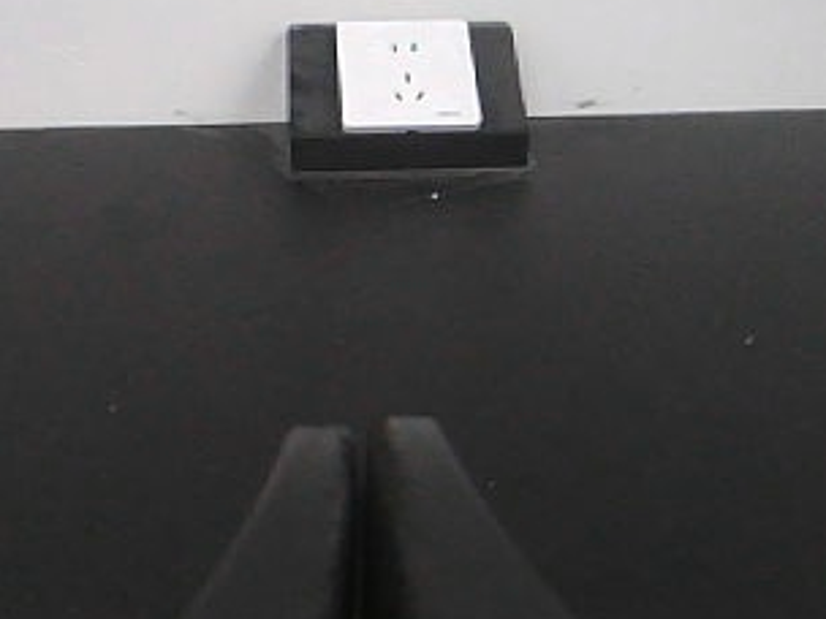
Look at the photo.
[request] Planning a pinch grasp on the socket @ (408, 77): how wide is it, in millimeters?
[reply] 85
